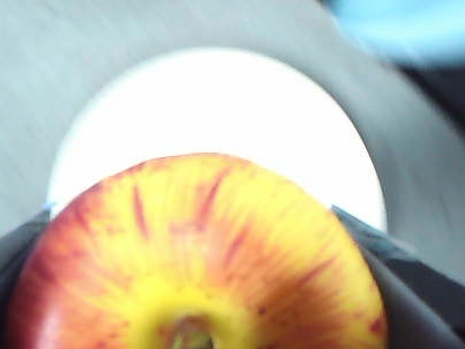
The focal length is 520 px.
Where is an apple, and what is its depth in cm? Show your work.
Position in the image: (189, 253)
Edges: (20, 275), (370, 275)
Apparent span = 370 - 20 = 350 px
Physical span ≈ 6.4 cm
Distance = focal length * physical span / apparent span = 520 * 6.4 / 350 = 9.5 cm
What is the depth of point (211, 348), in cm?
8.0
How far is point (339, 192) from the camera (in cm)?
33.1
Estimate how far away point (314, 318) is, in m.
0.087
